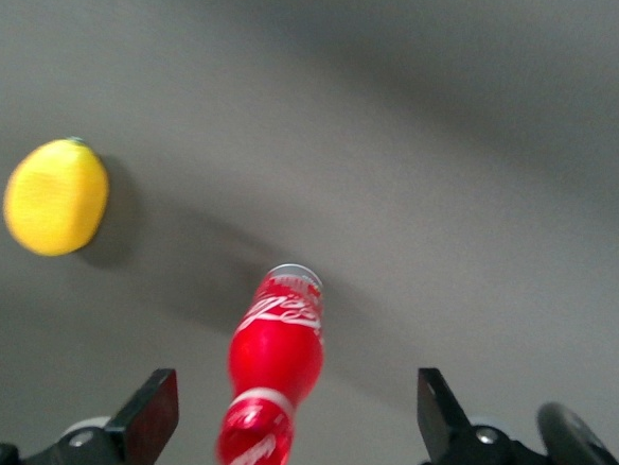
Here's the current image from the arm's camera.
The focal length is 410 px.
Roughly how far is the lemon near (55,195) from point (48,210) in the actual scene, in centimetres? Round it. 1 centimetre.
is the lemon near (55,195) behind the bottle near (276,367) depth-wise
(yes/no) Yes.
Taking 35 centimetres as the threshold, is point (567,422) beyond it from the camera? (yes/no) No.
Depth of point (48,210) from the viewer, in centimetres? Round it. 26 centimetres.
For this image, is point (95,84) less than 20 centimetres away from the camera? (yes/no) No.
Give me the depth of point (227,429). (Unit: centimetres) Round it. 14 centimetres.
